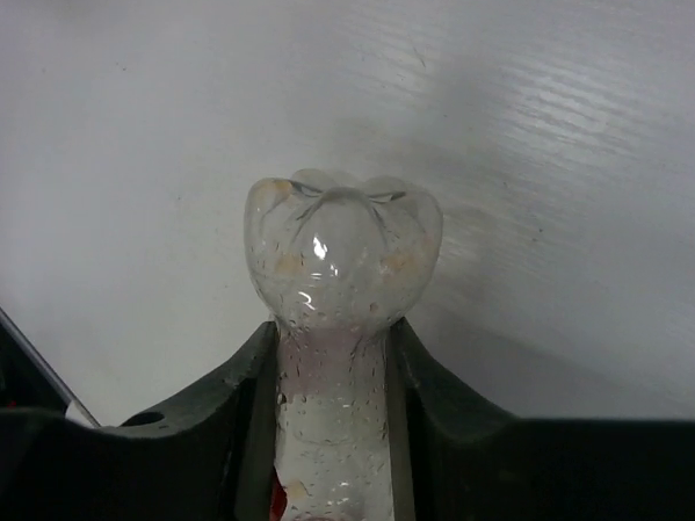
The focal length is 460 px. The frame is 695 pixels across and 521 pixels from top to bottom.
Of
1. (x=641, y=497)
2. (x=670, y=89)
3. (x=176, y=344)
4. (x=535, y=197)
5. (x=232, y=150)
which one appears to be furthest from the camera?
(x=176, y=344)

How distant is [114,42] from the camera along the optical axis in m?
0.247

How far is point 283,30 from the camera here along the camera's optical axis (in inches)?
7.23

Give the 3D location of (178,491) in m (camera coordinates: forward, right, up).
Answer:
(0.067, -0.025, -0.034)

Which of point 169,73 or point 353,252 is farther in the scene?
point 169,73

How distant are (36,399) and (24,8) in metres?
0.284

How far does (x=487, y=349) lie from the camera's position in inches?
6.01

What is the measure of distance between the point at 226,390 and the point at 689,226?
0.122m

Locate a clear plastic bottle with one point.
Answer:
(342,266)

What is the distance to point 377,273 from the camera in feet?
0.408

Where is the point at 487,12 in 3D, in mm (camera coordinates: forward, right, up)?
(140, 43, 76)

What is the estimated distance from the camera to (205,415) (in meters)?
0.079

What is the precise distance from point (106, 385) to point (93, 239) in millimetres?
97

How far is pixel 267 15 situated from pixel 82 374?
0.267 meters

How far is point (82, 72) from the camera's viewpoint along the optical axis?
268 millimetres

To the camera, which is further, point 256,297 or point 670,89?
point 256,297

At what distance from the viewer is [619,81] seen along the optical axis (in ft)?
0.403

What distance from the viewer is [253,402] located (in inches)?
4.08
